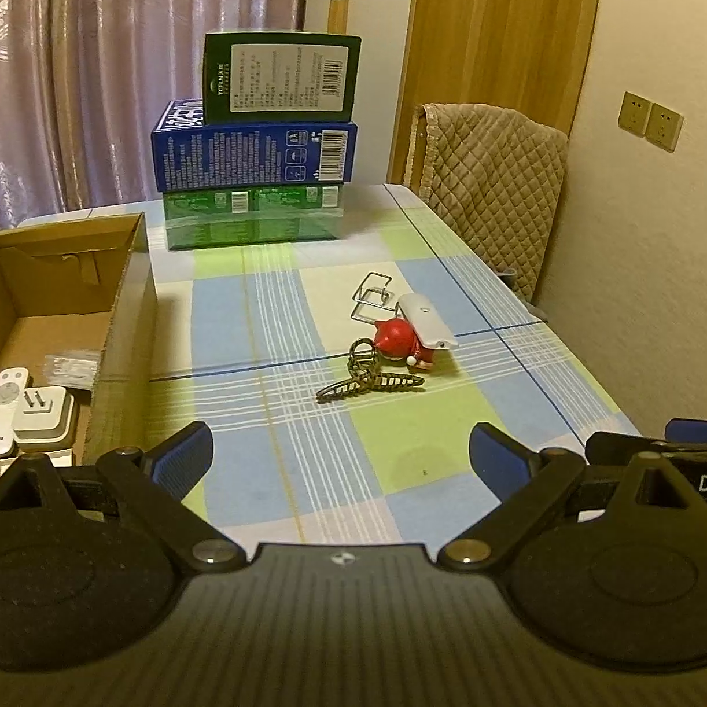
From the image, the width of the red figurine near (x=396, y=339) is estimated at 4.1 cm.
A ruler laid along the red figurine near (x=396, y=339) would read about 7.0 cm.
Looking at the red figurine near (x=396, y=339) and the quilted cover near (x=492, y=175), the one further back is the quilted cover.
